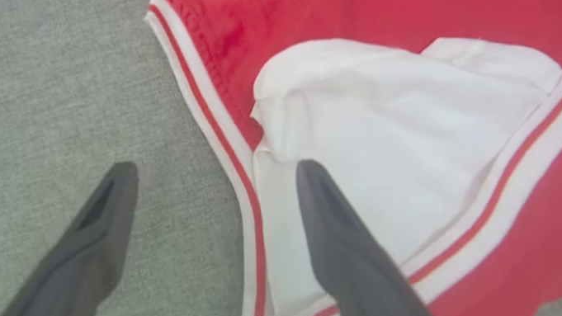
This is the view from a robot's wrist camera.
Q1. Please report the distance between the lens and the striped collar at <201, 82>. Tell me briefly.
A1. The depth is 0.168 m.

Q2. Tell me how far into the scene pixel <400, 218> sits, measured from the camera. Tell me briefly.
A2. I'd say 0.165 m.

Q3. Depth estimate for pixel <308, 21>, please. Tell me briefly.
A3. 0.181 m.

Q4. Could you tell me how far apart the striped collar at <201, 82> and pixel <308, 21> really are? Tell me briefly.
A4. Looks like 0.056 m.

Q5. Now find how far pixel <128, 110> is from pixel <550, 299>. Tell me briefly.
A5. Just about 0.196 m.

